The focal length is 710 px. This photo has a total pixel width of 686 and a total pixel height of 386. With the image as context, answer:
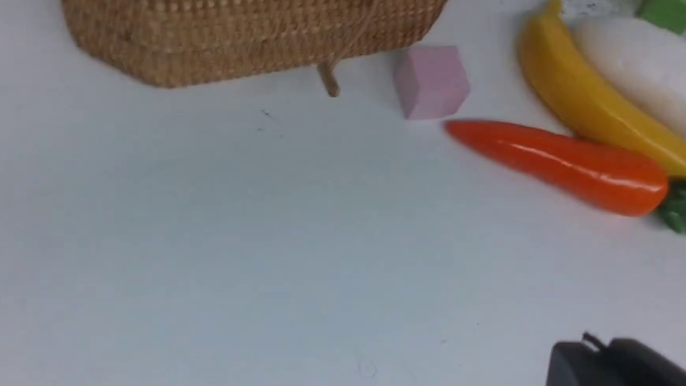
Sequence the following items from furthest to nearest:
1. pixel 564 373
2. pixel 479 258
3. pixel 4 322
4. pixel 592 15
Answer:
1. pixel 592 15
2. pixel 479 258
3. pixel 4 322
4. pixel 564 373

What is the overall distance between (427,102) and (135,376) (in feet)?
0.82

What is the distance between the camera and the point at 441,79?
0.46 m

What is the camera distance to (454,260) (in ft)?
1.47

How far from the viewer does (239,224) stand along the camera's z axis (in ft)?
1.38

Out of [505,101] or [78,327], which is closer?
[78,327]

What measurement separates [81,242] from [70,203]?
0.03 meters

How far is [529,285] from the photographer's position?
17.85 inches

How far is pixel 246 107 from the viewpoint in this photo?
1.509 ft

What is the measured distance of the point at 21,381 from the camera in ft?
1.16

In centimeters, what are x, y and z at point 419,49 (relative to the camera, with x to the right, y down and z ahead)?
(5.0, -9.4, 47.2)

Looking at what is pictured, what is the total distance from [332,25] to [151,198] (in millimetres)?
155

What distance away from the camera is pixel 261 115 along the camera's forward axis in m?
0.46

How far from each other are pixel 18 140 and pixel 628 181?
0.37 m

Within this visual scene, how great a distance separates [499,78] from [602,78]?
0.07 metres

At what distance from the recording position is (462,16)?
1.804 feet

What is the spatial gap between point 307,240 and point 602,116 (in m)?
0.21

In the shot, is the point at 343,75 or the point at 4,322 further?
the point at 343,75

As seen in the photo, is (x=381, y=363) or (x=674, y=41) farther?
(x=674, y=41)

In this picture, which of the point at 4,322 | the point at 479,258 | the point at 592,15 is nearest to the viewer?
the point at 4,322

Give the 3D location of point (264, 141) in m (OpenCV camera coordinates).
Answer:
(-0.050, -0.033, 0.452)

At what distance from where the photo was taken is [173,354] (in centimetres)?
37.7

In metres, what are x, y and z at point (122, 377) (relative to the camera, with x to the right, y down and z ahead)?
(-0.115, 0.097, 0.365)
